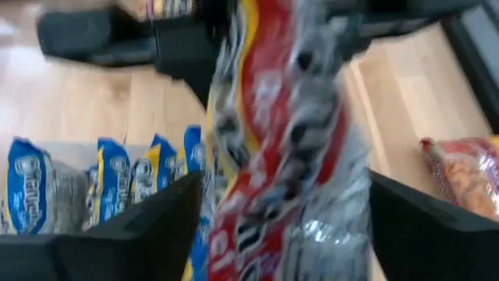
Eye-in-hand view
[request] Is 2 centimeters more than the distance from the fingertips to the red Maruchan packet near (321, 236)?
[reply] No.
